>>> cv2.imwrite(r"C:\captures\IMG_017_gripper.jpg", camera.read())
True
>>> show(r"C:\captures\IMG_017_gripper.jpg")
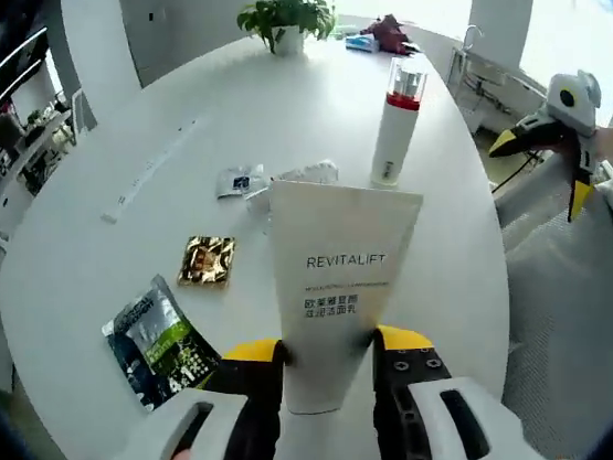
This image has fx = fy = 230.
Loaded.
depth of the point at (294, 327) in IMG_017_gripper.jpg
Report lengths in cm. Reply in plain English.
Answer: Estimated at 9.1 cm.
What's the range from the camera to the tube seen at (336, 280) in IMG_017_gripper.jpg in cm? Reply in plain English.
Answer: I'd say 8.5 cm.
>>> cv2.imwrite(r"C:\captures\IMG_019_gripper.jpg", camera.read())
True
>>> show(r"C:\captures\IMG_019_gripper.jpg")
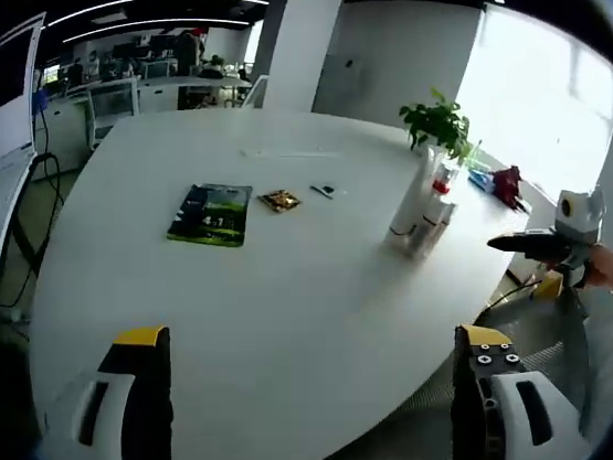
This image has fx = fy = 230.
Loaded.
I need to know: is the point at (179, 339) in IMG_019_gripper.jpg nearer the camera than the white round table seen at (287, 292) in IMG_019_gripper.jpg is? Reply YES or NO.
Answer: YES
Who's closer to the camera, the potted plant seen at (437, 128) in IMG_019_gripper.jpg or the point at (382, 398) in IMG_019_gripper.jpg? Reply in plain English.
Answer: The point at (382, 398) in IMG_019_gripper.jpg is the nearer one.
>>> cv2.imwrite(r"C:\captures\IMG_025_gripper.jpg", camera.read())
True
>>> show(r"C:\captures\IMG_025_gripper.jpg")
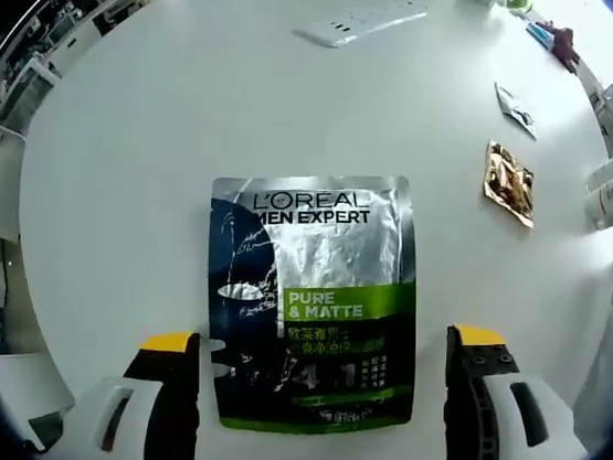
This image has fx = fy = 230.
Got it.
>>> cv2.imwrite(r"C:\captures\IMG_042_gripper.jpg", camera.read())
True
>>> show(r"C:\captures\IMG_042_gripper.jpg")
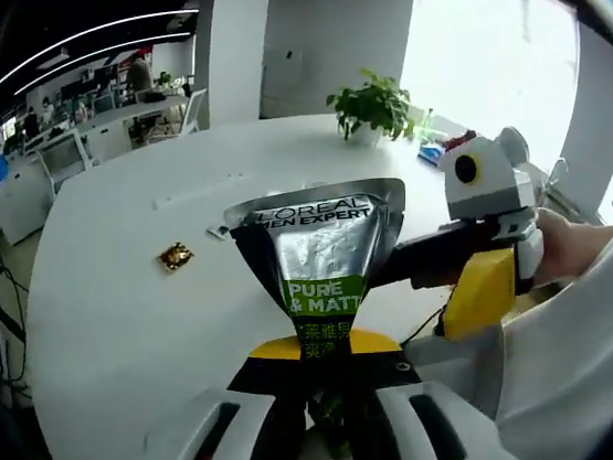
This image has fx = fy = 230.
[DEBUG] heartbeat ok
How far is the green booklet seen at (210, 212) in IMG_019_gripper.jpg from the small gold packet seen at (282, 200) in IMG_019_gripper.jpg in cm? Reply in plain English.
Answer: roughly 13.4 cm
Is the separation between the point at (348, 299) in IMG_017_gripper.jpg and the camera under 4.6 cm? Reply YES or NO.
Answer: NO
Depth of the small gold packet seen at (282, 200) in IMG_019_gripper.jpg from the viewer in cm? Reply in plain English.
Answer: 42.6 cm or so.
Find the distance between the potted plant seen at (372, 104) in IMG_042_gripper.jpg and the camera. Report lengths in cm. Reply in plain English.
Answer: The potted plant seen at (372, 104) in IMG_042_gripper.jpg sits about 82.2 cm away.
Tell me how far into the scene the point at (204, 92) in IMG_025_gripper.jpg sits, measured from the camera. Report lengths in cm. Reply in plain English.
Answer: It's 15.8 cm away.
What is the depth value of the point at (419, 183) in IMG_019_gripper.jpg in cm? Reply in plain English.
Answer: I'd estimate 30.8 cm.
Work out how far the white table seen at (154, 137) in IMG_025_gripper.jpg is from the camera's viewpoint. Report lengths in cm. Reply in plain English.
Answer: It's 14.9 cm away.
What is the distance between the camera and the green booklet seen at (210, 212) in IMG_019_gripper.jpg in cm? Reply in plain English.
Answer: Depth: 35.7 cm.
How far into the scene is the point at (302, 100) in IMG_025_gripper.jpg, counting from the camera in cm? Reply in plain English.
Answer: Estimated at 15.2 cm.
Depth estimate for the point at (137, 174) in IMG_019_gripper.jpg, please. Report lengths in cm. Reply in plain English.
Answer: The camera is 40.0 cm from the point at (137, 174) in IMG_019_gripper.jpg.
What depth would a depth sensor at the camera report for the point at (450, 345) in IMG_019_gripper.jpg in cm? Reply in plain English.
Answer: I'd estimate 24.6 cm.
